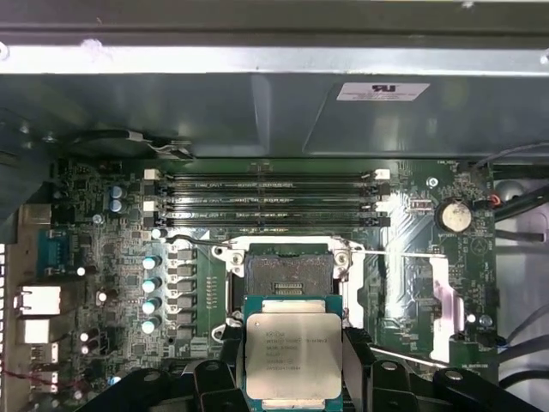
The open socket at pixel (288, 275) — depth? 22.6 cm
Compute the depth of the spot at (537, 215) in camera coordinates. 25.2 cm
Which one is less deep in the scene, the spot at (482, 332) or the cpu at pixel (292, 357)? the cpu at pixel (292, 357)
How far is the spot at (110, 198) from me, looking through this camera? 23.2 cm
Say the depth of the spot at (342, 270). 22.6 cm
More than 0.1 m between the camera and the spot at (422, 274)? yes
